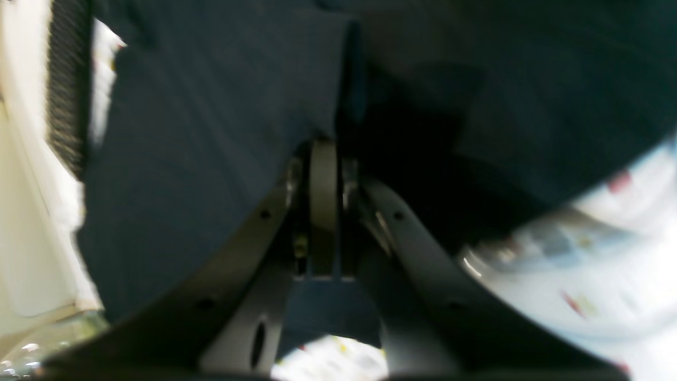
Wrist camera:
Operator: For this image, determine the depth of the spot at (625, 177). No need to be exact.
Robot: 13 cm
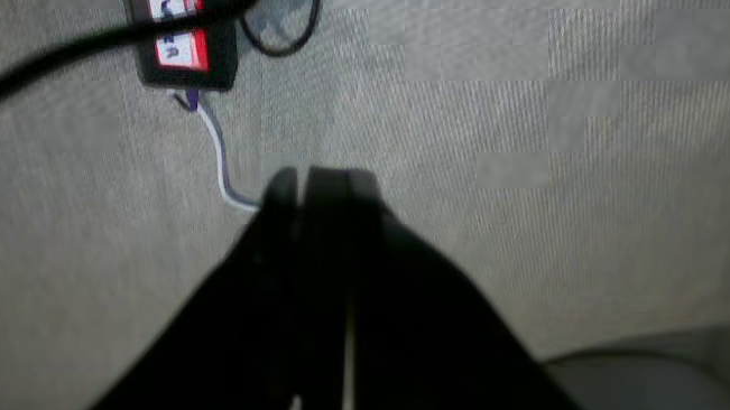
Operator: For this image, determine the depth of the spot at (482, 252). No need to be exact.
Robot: 85 cm
